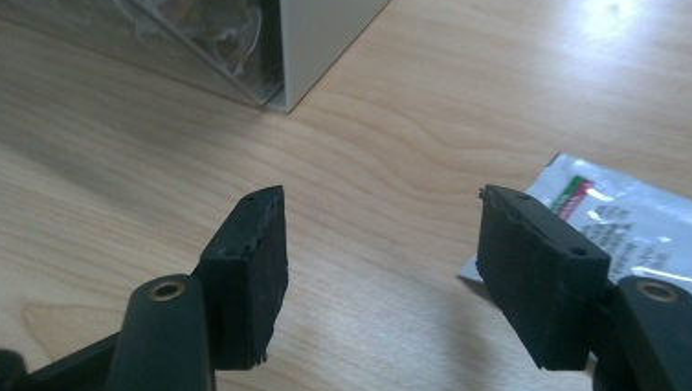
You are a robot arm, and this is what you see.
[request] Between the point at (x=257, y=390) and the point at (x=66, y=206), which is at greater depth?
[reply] The point at (x=66, y=206) is farther.
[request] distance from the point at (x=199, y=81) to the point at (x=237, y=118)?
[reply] Around 3.4 centimetres.
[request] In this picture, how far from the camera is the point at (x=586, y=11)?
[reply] Roughly 21.3 centimetres.
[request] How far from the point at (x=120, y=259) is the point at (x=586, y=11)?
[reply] Around 25.4 centimetres.
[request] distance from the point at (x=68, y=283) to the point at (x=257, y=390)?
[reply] My estimate is 7.7 centimetres.
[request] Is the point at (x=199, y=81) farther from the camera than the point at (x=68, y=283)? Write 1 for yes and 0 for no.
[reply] 1
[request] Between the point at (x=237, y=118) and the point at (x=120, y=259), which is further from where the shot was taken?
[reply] The point at (x=237, y=118) is farther.
